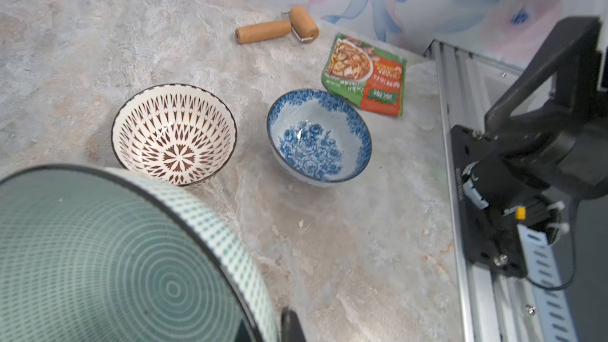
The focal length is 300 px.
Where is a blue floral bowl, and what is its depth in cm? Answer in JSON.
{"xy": [320, 138], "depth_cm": 37.1}
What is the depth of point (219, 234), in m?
0.074
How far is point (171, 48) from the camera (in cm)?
42.4
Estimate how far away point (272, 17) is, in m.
0.510
